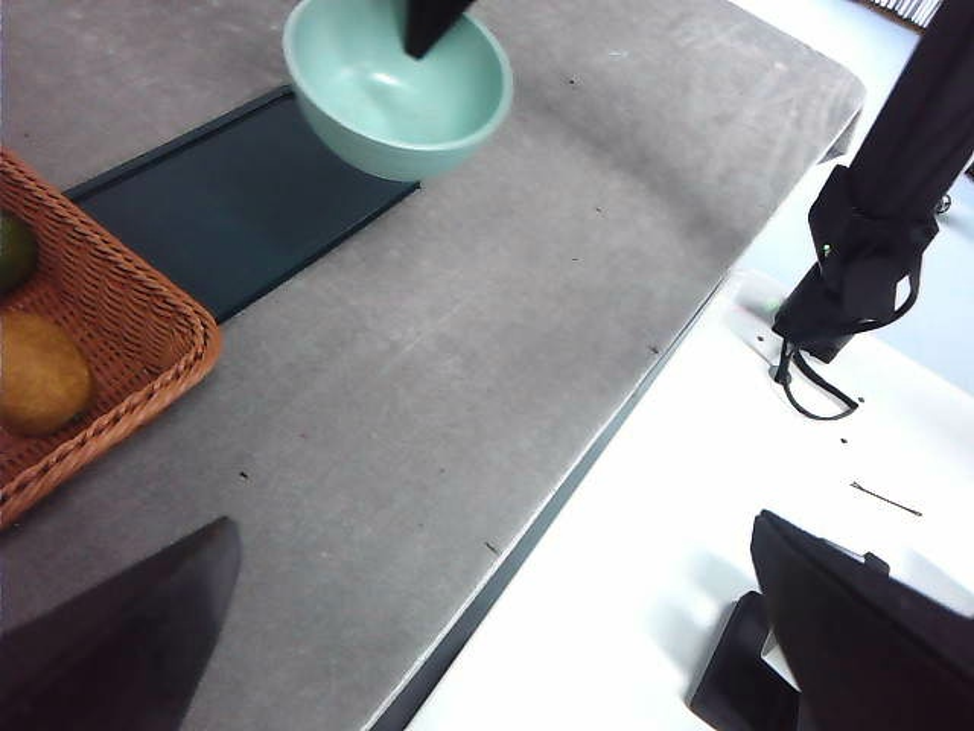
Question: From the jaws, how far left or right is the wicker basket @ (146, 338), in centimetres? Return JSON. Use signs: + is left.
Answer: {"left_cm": 21.9}

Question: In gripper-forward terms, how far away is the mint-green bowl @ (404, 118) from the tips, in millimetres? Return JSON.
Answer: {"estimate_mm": 415}

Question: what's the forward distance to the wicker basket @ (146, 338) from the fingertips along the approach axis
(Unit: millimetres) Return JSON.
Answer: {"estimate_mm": 305}

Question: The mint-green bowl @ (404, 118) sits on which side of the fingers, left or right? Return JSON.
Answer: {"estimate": "left"}

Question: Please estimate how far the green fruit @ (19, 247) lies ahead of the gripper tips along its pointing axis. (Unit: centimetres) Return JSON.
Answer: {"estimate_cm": 32.1}

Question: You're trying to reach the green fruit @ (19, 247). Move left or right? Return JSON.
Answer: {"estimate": "left"}

